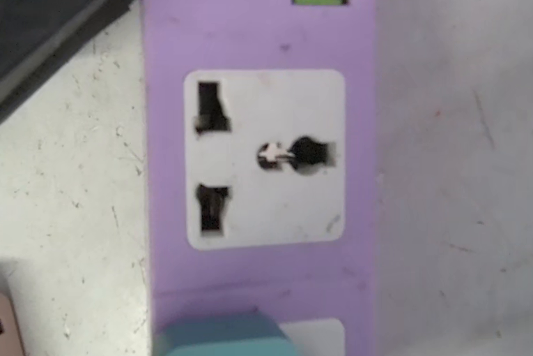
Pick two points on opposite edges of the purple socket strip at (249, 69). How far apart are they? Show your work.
Real span ≈ 4.7 cm
Edge pixels: (143, 69), (374, 70)
Span in pixels = √((374 − 143)² + (70 − 69)²) = 231 px
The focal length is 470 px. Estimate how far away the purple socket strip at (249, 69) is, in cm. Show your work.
Depth = focal length × real span ÷ span in pixels = 470 × 4.7 ÷ 231 = 9.6 cm
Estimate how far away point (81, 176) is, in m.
0.163
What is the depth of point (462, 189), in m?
0.118
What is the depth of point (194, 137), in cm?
9.2
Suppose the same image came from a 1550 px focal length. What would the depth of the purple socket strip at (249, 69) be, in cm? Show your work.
Depth = focal length × real span ÷ span in pixels = 1550 × 4.7 ÷ 231 = 31.5 cm
